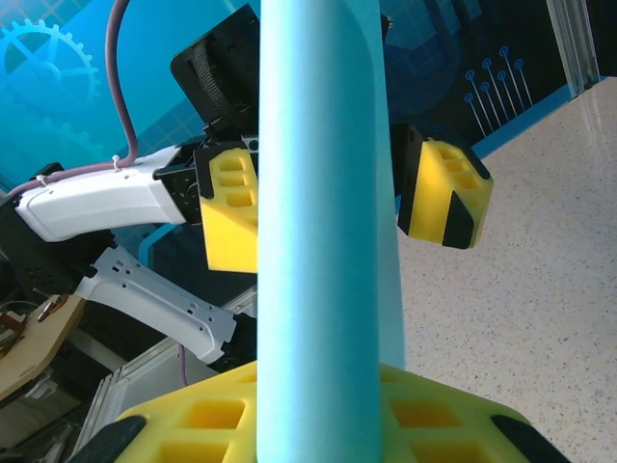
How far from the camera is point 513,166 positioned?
2.182ft

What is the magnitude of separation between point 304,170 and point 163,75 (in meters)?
0.660

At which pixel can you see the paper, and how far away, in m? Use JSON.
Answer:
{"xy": [323, 193], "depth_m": 0.057}

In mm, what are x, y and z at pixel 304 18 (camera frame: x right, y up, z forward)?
(-1, 35, 60)

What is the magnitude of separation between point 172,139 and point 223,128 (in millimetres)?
435

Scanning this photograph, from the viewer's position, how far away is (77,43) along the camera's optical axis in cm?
60.1

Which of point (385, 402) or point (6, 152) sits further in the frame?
point (6, 152)

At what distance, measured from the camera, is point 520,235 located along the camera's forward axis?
21.66 inches

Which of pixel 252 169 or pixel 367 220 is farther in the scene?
pixel 252 169

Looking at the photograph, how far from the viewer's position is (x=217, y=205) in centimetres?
15.0

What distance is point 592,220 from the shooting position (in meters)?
0.500

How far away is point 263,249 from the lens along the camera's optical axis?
59mm

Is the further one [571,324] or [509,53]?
[509,53]

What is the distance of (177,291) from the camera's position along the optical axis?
1.587 feet

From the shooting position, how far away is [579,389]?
14.77 inches

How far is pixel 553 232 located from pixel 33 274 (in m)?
0.651

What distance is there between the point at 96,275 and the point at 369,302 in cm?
44.8

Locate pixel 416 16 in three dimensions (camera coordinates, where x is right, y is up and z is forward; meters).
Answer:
(0.192, 0.392, 0.672)
